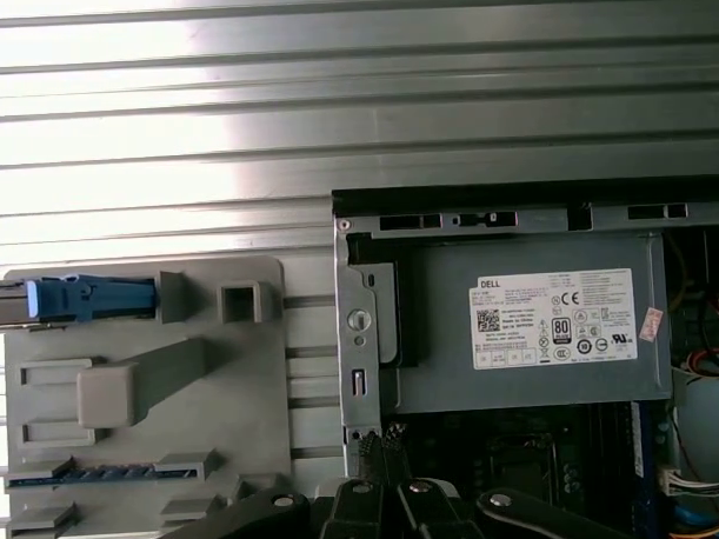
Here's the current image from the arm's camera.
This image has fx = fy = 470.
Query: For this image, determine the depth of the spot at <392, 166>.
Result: 372mm.
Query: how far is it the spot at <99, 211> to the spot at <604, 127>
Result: 411mm.
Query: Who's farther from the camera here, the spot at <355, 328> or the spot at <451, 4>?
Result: The spot at <451, 4>.
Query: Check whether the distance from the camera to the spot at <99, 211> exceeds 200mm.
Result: Yes.
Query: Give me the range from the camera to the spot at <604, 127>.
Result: 378mm.
